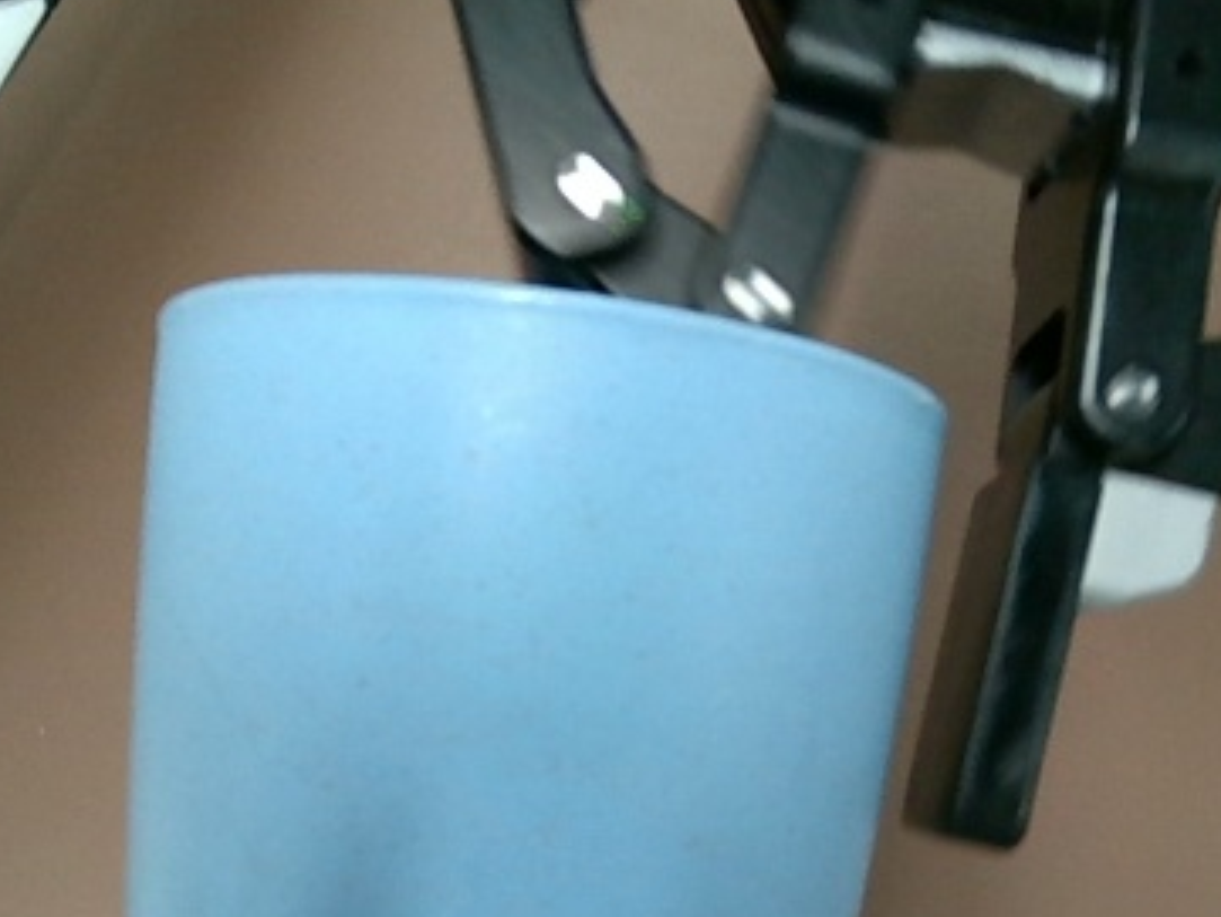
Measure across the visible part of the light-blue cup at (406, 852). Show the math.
Actual span: about 6.5 cm
Edge pixels: (133, 833), (862, 885)
Span in pixels = sqrt((862 - 133)^2 + (885 - 833)^2) = 731 px
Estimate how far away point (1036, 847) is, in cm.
54.4
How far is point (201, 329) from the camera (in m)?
0.100
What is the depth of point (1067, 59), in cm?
13.2
